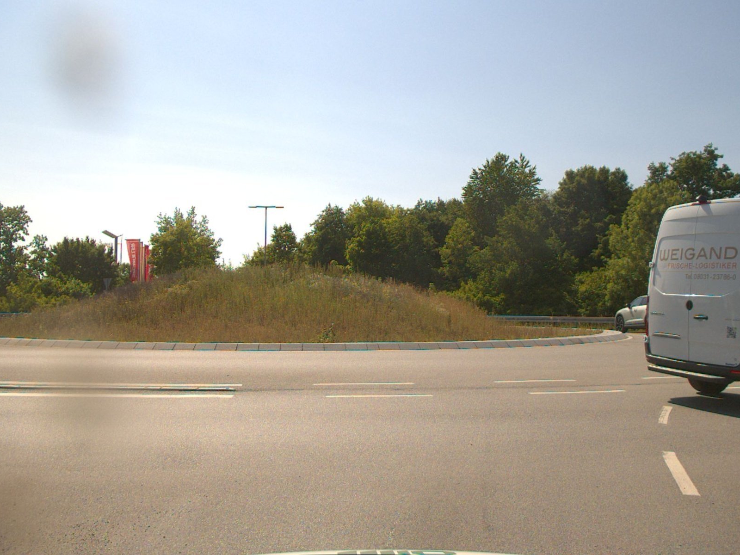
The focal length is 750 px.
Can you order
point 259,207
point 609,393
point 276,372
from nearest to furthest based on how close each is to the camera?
point 609,393, point 276,372, point 259,207

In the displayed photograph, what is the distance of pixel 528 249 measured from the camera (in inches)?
2145

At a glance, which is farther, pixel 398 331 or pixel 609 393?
pixel 398 331

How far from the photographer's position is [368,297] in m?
25.9

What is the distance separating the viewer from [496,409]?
30.0ft

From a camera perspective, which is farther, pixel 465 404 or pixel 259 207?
pixel 259 207

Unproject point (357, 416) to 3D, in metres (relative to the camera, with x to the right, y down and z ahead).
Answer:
(-0.14, 1.51, 8.52)

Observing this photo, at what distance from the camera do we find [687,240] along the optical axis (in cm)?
983

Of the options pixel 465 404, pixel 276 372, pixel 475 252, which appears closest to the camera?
pixel 465 404

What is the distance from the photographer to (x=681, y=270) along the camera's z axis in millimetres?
9834

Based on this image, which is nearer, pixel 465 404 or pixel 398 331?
pixel 465 404

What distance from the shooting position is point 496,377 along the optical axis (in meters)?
12.4

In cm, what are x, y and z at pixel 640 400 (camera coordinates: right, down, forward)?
(362, 156, 1005)

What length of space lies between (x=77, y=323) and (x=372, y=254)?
4359 centimetres

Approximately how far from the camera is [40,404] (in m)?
9.24

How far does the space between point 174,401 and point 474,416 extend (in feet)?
12.6

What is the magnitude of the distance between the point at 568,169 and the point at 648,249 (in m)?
62.5

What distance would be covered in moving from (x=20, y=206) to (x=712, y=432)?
205 feet

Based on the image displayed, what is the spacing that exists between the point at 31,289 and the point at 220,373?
4452 centimetres

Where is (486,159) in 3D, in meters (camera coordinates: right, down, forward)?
(11.47, -11.07, 73.85)

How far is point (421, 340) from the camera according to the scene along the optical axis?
19293 millimetres

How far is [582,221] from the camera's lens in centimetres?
6567

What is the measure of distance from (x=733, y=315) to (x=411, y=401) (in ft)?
13.2
